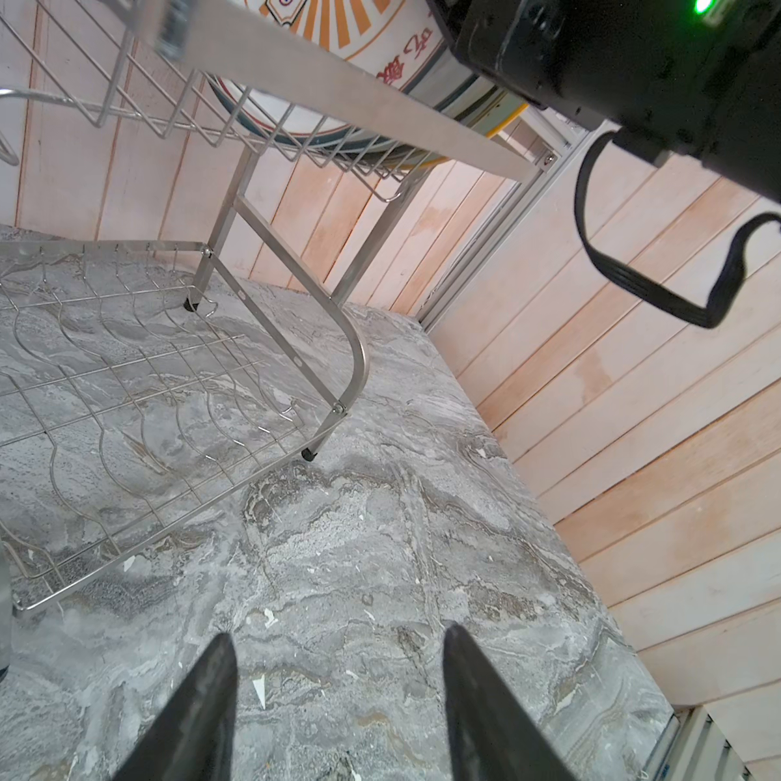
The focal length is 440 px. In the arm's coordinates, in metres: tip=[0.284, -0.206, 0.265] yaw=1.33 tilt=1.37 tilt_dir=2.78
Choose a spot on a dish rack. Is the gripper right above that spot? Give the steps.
Dish rack: pixel (72, 340)
Spot straight below the gripper: below the picture
Error right in the picture ≈ -0.155 m
Error up in the picture ≈ 0.309 m
Picture right, in the arm's axes = (cos(yaw), sin(yaw)) = (cos(1.33), sin(1.33)) = (0.238, 0.971)
Picture up, in the arm's axes = (-sin(yaw), cos(yaw)) = (-0.971, 0.238)
Move = error right · picture right + error up · picture up = -0.155 · (0.238, 0.971) + 0.309 · (-0.971, 0.238) = (-0.337, -0.077) m
Target = tip + move = (0.284, -0.206) + (-0.337, -0.077) = (-0.053, -0.283) m
Distance to move = √((-0.337)² + (-0.077)²) = 0.346 m
Lined up (within 0.02 m)? 0.346 ≥ 0.02, so no
